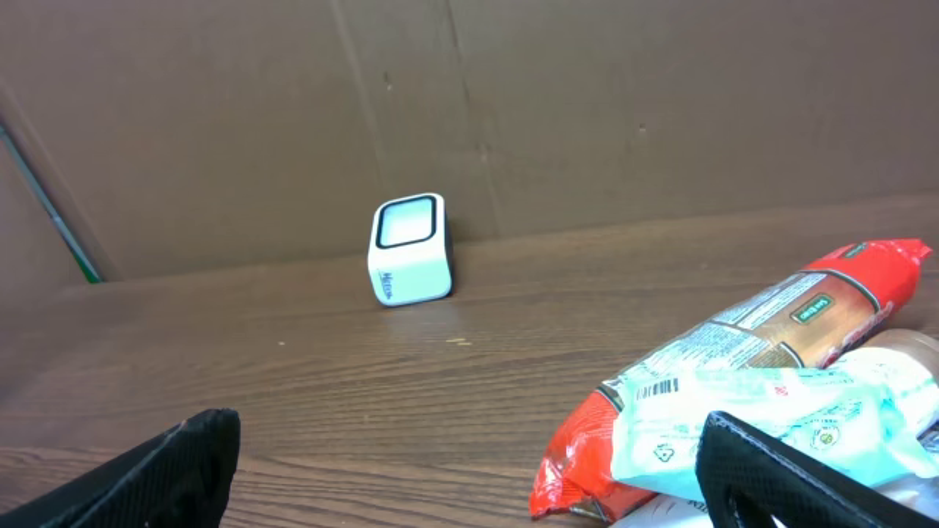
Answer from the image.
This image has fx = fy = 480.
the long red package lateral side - right
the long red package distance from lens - 291mm
